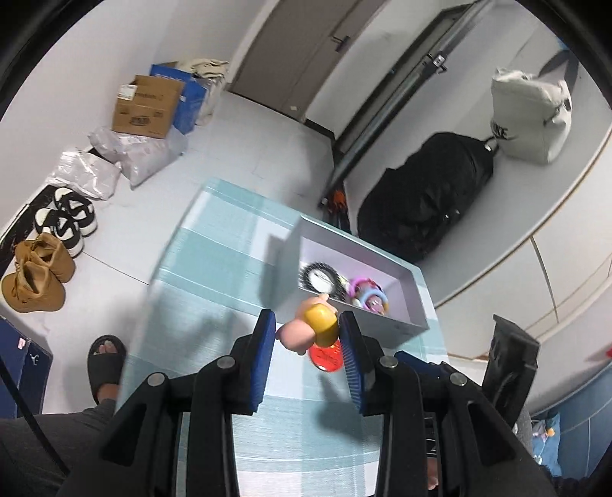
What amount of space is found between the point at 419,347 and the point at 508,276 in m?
0.40

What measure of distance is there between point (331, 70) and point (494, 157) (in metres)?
2.01

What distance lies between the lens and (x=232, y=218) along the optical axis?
0.927 ft

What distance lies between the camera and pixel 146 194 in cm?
72.0

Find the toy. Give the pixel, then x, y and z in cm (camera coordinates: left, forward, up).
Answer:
(312,327), at (-0.3, 11.2, -3.2)

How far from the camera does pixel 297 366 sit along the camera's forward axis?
0.21 metres

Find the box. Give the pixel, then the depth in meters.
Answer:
(367, 319), 0.223 meters

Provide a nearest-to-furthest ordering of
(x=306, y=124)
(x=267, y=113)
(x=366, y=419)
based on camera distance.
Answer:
(x=366, y=419)
(x=267, y=113)
(x=306, y=124)

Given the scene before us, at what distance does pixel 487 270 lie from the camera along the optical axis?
44.3 centimetres

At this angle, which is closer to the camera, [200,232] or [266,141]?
[200,232]

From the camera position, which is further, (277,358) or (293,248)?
(293,248)

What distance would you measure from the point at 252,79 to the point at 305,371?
253.9cm

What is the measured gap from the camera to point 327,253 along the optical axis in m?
0.29

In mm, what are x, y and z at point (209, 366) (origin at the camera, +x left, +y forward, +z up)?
(35, 74, -38)

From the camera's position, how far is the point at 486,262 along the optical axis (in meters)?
0.44

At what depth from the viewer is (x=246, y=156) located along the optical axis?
4.005ft

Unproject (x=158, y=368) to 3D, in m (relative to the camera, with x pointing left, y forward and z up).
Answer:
(0.113, 0.142, -0.083)

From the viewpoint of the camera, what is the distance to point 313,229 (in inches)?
10.37

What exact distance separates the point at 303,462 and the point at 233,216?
28.2 centimetres
